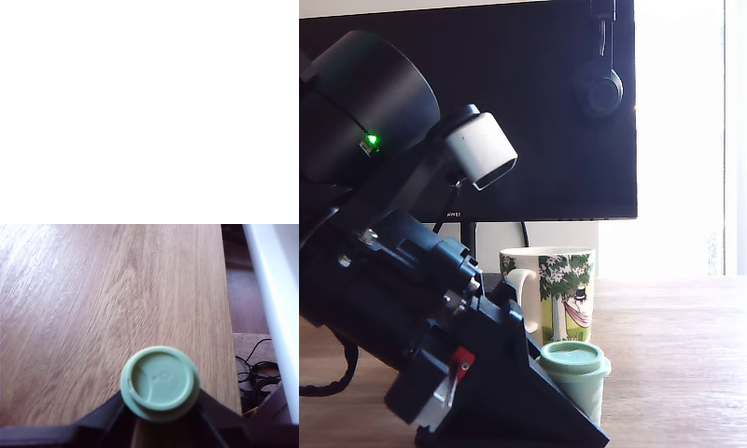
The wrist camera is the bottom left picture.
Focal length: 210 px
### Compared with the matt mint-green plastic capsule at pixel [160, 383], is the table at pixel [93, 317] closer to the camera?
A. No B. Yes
A. No

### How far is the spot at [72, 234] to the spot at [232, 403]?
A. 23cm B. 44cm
A. 23cm

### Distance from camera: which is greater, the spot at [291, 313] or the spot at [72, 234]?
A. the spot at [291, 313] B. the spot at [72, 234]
B. the spot at [72, 234]

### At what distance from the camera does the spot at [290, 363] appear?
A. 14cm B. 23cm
A. 14cm

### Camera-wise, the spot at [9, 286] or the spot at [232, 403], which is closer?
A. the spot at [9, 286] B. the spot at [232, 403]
B. the spot at [232, 403]

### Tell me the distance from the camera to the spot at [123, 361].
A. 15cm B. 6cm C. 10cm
A. 15cm

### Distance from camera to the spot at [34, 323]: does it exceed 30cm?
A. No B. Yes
A. No

